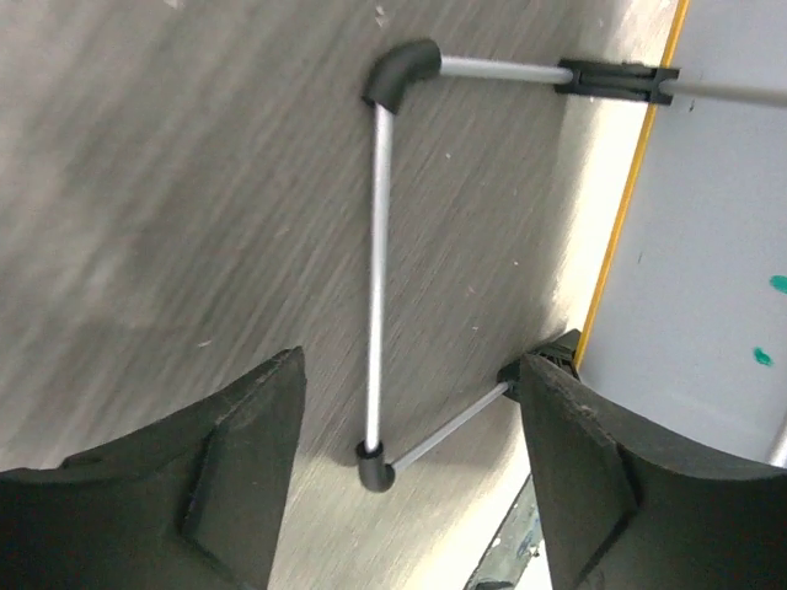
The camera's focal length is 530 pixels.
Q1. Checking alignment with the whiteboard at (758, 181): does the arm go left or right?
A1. Right.

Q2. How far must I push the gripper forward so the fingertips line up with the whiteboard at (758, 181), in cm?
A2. About 7.4 cm.

